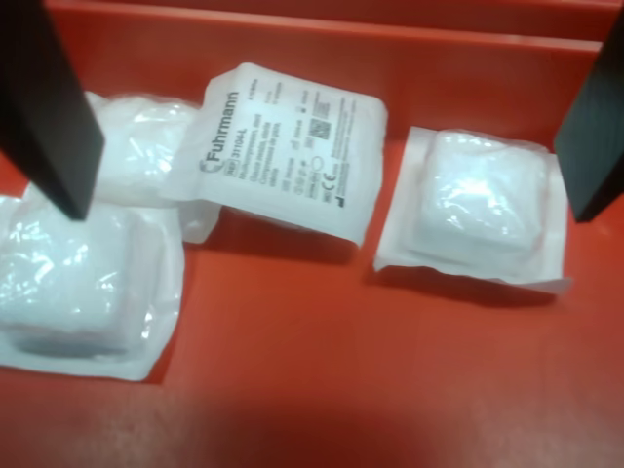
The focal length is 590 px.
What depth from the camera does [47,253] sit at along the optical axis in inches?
8.54

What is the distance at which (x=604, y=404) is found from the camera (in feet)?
0.70

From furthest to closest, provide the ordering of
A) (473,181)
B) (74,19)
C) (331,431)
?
(74,19) → (473,181) → (331,431)

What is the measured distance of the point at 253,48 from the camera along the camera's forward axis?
0.818 feet

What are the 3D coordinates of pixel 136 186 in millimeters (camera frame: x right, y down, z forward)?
(-71, -17, 241)

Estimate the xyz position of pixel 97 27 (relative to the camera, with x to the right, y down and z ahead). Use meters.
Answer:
(-0.091, -0.085, 0.255)

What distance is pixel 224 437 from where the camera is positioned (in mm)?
210

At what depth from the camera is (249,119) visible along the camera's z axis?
9.46 inches

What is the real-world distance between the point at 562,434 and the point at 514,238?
0.07m

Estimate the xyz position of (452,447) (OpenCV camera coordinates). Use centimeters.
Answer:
(4.8, 7.5, 20.6)

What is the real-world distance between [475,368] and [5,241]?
179 mm

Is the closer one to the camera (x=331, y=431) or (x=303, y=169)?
(x=331, y=431)

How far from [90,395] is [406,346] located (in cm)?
11.8

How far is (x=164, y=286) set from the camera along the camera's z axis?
23.4 centimetres

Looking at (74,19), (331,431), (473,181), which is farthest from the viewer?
(74,19)

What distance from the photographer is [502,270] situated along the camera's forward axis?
228 mm

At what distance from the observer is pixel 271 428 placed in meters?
0.21

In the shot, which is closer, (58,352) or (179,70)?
(58,352)

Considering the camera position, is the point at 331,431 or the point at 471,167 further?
the point at 471,167

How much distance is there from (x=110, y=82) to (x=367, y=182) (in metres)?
0.13

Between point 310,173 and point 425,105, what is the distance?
0.06 m

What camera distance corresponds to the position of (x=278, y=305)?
0.772ft
